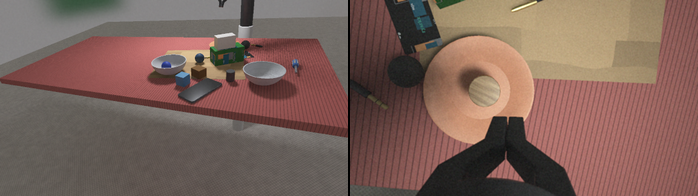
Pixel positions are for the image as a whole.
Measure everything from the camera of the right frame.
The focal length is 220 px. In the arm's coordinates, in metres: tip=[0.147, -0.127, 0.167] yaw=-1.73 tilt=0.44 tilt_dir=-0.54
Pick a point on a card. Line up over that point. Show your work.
Card: at (414, 24)
Going straight down, the gripper lands at: (497, 99)
Error right in the image ≈ -0.113 m
Error up in the image ≈ 0.098 m
Image right, in the arm's axes = (cos(yaw), sin(yaw)) = (cos(-1.73), sin(-1.73)) = (-0.159, -0.987)
Image up, in the arm's axes = (-sin(yaw), cos(yaw)) = (0.987, -0.159)
Move = error right × image right + error up × image up = -0.113 × (-0.159, -0.987) + 0.098 × (0.987, -0.159) = (0.115, 0.096) m
Target = tip + move = (0.147, -0.127) + (0.115, 0.096) = (0.262, -0.031) m
Distance to move = √(0.115² + 0.096²) = 0.150 m
Lined up to begin with (within 0.02 m)? 0.150 ≥ 0.02, so no
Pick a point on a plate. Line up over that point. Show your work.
Plate: at (458, 76)
Going straight down, the gripper lands at: (497, 99)
Error right in the image ≈ -0.054 m
Error up in the image ≈ 0.027 m
Image right, in the arm's axes = (cos(yaw), sin(yaw)) = (cos(-1.73), sin(-1.73)) = (-0.159, -0.987)
Image up, in the arm's axes = (-sin(yaw), cos(yaw)) = (0.987, -0.159)
Move = error right × image right + error up × image up = -0.054 × (-0.159, -0.987) + 0.027 × (0.987, -0.159) = (0.035, 0.049) m
Target = tip + move = (0.147, -0.127) + (0.035, 0.049) = (0.182, -0.078) m
Distance to move = √(0.035² + 0.049²) = 0.060 m
Lined up to begin with (within 0.02 m)? 0.060 ≥ 0.02, so no
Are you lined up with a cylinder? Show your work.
Cylinder: at (484, 91)
Going straight down, the gripper lands at: (497, 99)
Error right in the image ≈ -0.016 m
Error up in the image ≈ 0.011 m
Image right, in the arm's axes = (cos(yaw), sin(yaw)) = (cos(-1.73), sin(-1.73)) = (-0.159, -0.987)
Image up, in the arm's axes = (-sin(yaw), cos(yaw)) = (0.987, -0.159)
Move = error right × image right + error up × image up = -0.016 × (-0.159, -0.987) + 0.011 × (0.987, -0.159) = (0.013, 0.014) m
Target = tip + move = (0.147, -0.127) + (0.013, 0.014) = (0.160, -0.113) m
Distance to move = √(0.013² + 0.014²) = 0.019 m
Lined up (within 0.02 m)? 0.019 < 0.02, so yes
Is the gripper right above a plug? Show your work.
Plug: at (525, 5)
Going straight down, the gripper lands at: (497, 99)
Error right in the image ≈ 0.042 m
Error up in the image ≈ 0.133 m
Image right, in the arm's axes = (cos(yaw), sin(yaw)) = (cos(-1.73), sin(-1.73)) = (-0.159, -0.987)
Image up, in the arm's axes = (-sin(yaw), cos(yaw)) = (0.987, -0.159)
Move = error right × image right + error up × image up = 0.042 × (-0.159, -0.987) + 0.133 × (0.987, -0.159) = (0.125, -0.063) m
Target = tip + move = (0.147, -0.127) + (0.125, -0.063) = (0.272, -0.190) m
Distance to move = √(0.125² + (-0.063)²) = 0.140 m
Lined up (within 0.02 m)? 0.140 ≥ 0.02, so no
